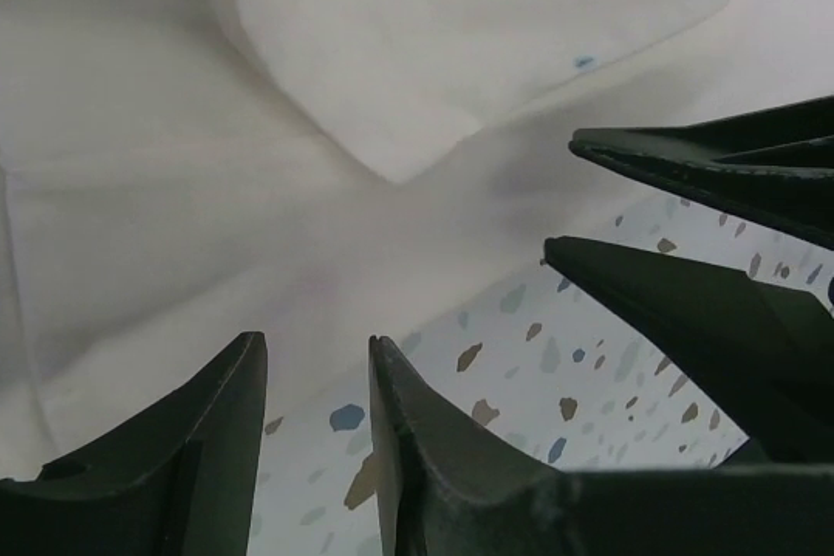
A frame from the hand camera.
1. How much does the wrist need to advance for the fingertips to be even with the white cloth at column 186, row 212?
4.0 centimetres.
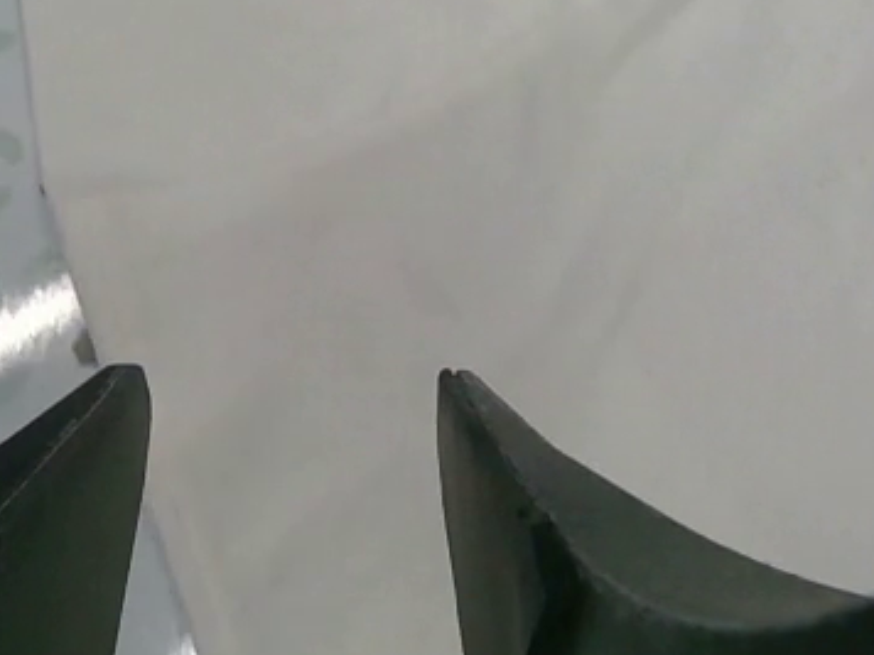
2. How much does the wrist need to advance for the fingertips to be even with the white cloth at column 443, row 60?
16.0 centimetres.
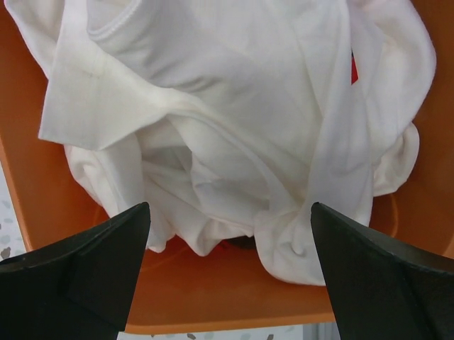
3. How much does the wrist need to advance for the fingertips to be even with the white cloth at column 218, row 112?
4.1 centimetres.
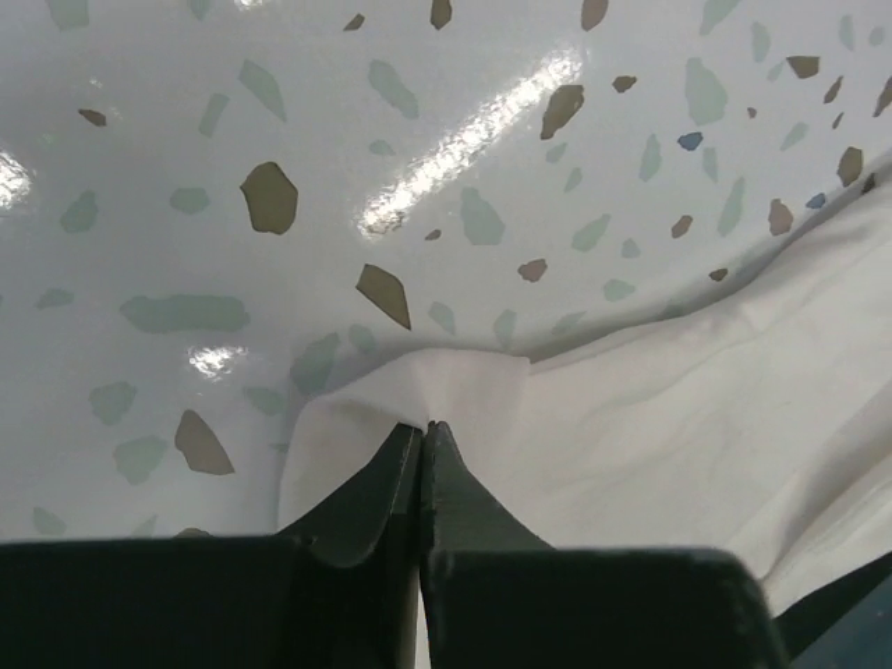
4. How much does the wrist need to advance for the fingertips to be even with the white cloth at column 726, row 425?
6.5 centimetres.
